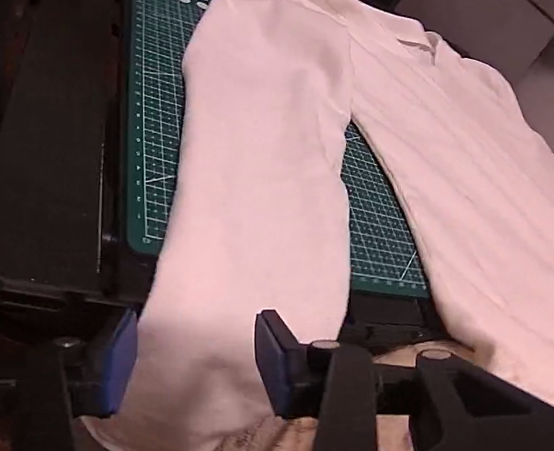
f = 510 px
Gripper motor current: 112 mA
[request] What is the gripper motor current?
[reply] 112 mA
[request] Do you think pixel x=318, y=77 or pixel x=200, y=171 is closer to the camera? Answer in JSON.
[reply] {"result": "pixel x=200, y=171"}
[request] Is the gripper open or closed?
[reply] It is open.
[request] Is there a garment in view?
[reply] Yes, a pale long-sleeved garment is in view.
[request] How far is pixel x=71, y=207 from where the picture was taken? Give it in inches. Answer in JSON.
[reply] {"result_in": 7.6}
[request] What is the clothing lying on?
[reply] It is lying mostly on a green cutting mat with grid lines.
[request] The green cutting mat at x=160, y=114 vs the white collared shirt at x=473, y=169: is the first one nearer the camera? Answer in JSON.
[reply] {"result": true}
